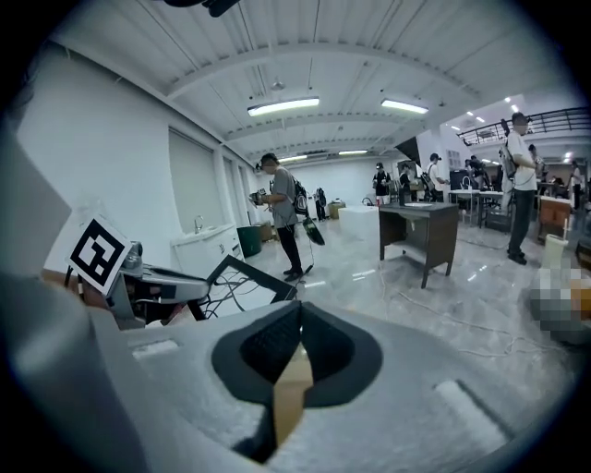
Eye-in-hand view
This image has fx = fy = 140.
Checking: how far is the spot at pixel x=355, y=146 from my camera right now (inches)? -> ~178.5 inches
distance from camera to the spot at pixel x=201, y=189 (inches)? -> ~96.7 inches
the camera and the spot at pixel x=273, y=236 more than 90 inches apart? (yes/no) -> Yes
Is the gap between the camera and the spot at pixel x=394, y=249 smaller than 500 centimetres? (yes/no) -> Yes
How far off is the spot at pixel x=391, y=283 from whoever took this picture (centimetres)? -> ~130.5 centimetres
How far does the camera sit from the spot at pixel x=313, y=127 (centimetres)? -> ~342.1 centimetres
